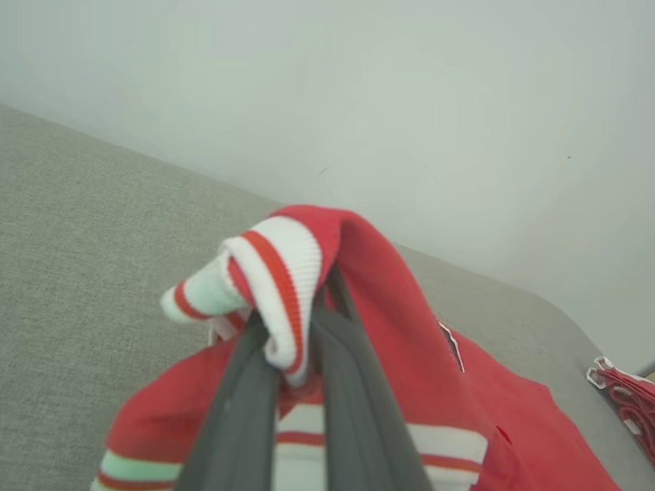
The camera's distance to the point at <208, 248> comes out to 29.9 centimeters.
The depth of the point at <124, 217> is 27.6 centimeters.
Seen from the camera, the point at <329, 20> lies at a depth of 47.6 centimeters.
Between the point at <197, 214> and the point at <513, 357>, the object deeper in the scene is the point at <513, 357>.
